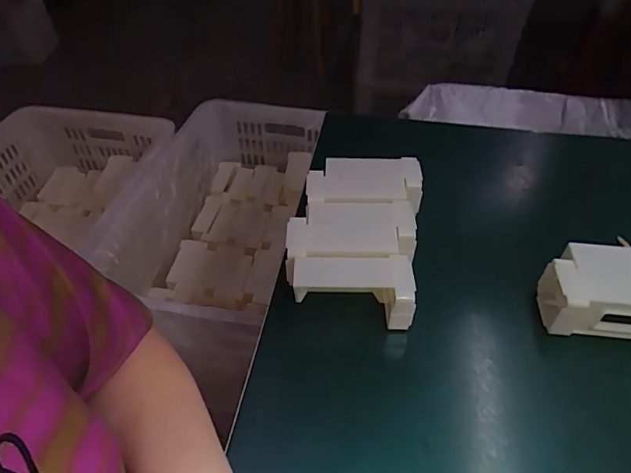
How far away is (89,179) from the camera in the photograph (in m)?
1.054

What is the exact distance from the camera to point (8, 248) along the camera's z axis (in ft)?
0.724

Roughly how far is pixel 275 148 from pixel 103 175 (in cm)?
40.0

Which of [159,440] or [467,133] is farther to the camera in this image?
[467,133]

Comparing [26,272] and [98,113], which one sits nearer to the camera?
[26,272]

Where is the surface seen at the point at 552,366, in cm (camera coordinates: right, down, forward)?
(21.2, 11.7, 41.1)

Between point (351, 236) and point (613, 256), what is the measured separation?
24.5cm

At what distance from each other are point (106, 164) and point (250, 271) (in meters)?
0.441

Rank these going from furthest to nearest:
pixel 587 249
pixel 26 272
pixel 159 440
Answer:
pixel 587 249 → pixel 159 440 → pixel 26 272

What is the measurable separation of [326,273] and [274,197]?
1.932 feet

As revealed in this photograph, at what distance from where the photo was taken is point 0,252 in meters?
0.215

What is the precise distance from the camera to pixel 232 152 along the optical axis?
104.4cm

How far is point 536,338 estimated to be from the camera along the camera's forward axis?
0.429 meters

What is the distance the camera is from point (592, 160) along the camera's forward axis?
2.247ft

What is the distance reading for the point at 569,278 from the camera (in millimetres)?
415

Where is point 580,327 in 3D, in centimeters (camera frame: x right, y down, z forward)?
(24.1, 8.3, 41.9)

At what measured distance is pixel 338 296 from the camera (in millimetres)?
462

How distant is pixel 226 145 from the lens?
40.72 inches

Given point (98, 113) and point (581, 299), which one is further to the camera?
point (98, 113)

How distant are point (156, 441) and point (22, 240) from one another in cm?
13.8

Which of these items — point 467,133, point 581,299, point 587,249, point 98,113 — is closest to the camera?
point 581,299

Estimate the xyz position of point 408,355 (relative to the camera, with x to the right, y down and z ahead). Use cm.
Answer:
(8.5, 10.9, 42.2)

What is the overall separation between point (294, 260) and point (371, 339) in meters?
0.105
